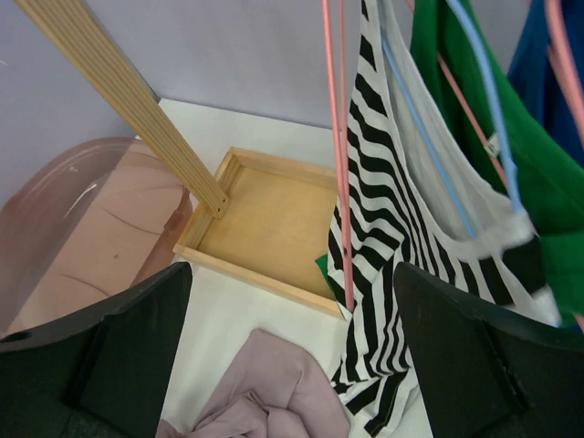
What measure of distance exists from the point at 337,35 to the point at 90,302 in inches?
25.53

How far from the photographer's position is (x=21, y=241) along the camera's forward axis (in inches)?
27.32

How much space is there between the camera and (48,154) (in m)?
0.725

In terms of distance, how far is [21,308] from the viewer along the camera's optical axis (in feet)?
2.290

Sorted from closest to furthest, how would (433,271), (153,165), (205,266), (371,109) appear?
1. (433,271)
2. (371,109)
3. (205,266)
4. (153,165)

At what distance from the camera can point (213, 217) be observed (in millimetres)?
699

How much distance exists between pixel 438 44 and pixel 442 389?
281 millimetres

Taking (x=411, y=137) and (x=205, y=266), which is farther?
(x=205, y=266)

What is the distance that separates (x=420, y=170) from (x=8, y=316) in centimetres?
76.6

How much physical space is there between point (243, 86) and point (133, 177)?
304mm

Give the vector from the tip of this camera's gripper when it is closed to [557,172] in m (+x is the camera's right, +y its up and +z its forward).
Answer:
(0.144, 0.046, 0.042)

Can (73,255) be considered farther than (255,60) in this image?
Yes

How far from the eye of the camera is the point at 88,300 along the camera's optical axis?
686 mm

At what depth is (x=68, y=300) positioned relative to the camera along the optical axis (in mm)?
694

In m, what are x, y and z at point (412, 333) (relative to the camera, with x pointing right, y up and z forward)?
(0.042, -0.039, 0.126)

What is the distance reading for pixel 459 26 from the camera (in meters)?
0.258

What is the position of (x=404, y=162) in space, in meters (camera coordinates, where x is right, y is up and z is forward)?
(0.104, 0.057, 0.340)

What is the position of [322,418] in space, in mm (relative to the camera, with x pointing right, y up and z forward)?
(39, -286, 519)

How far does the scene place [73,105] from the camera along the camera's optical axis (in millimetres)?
744

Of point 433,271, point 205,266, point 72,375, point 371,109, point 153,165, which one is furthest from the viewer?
point 153,165

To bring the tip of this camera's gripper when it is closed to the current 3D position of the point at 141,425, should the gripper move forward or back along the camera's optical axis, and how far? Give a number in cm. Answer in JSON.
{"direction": "back", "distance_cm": 4.7}

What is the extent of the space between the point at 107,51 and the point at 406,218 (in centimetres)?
38.2

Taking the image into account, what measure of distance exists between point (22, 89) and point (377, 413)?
0.817 m

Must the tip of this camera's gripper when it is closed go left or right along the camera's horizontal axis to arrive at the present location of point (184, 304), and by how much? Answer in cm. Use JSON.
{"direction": "left", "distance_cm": 4.2}

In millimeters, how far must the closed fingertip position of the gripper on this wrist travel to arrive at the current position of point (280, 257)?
492

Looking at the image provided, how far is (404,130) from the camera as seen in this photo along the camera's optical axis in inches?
12.95

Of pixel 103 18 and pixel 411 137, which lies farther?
pixel 103 18
